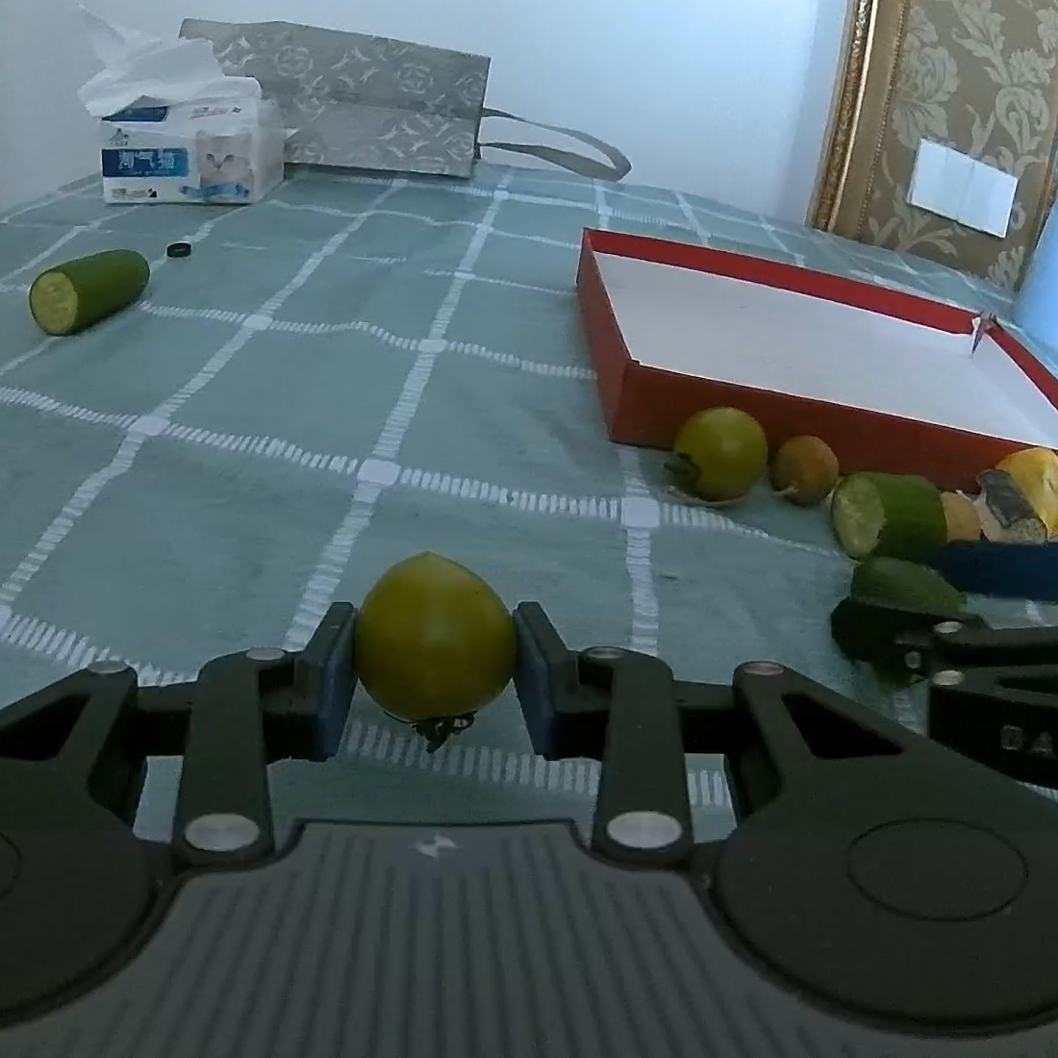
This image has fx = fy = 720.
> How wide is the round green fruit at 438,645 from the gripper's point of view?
3.2 cm
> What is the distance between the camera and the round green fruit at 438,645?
13.0 cm
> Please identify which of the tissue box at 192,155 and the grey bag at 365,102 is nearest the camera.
the tissue box
